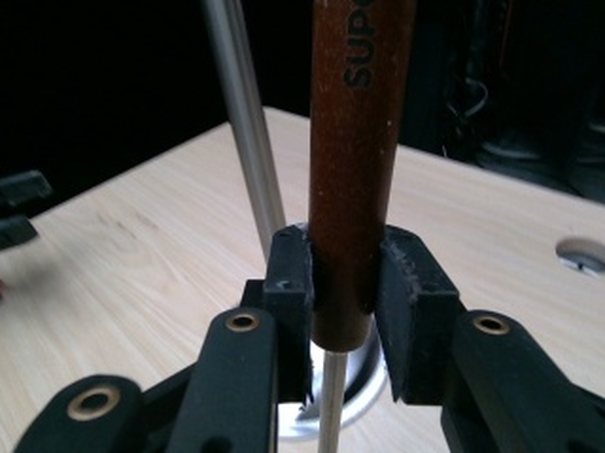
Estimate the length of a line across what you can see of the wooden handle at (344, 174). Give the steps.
Actual span ≈ 1.7 cm
Edges: (310, 173), (389, 176)
Apparent span = sqrt((389 - 310)^2 + (176 - 173)^2) = 79 px
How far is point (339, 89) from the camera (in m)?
0.08
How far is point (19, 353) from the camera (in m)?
0.36
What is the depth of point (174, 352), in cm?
34.4
